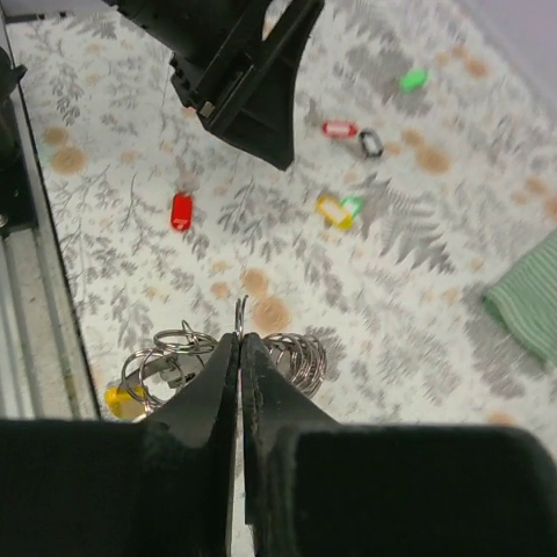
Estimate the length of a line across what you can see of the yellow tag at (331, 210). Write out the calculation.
Actual size ~ 5.0 cm
Endpoints: (319, 198), (350, 228)
Size in pixels = sqrt((350 - 319)**2 + (228 - 198)**2) = 43 px
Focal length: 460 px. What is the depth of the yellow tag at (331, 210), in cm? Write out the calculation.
Depth = focal length * actual size / size in pixels = 460 * 5.0 / 43 = 53.5 cm
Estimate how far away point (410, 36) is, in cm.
69.8
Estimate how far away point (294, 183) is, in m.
0.540
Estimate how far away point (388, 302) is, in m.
0.486
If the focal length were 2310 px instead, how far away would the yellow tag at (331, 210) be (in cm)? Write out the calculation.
Depth = focal length * actual size / size in pixels = 2310 * 5.0 / 43 = 268.6 cm
